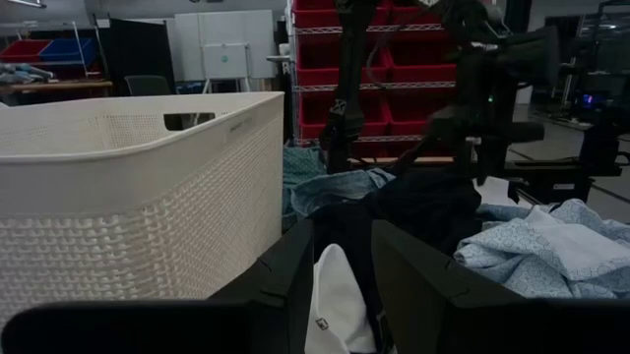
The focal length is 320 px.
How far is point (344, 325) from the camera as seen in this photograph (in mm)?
257

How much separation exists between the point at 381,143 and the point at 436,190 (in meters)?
1.693

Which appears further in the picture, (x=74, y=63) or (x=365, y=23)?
(x=74, y=63)

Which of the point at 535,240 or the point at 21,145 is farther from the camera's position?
the point at 21,145

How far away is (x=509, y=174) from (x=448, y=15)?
17.20 inches

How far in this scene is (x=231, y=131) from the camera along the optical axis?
0.221 metres

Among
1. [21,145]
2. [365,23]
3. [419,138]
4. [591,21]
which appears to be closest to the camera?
[21,145]

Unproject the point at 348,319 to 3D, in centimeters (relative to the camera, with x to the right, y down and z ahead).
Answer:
(2.6, 11.4, 26.1)

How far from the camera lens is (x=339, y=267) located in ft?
0.896

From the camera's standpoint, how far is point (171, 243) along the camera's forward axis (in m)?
0.161

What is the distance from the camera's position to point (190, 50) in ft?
18.870

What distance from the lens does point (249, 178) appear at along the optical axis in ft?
0.929

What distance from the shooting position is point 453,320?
57 mm

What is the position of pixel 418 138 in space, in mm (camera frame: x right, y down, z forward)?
(623, -261, 1953)

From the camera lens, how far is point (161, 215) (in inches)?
5.91

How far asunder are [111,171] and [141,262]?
4.5 cm

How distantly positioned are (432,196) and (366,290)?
0.414ft

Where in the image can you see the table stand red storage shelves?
[394, 69]
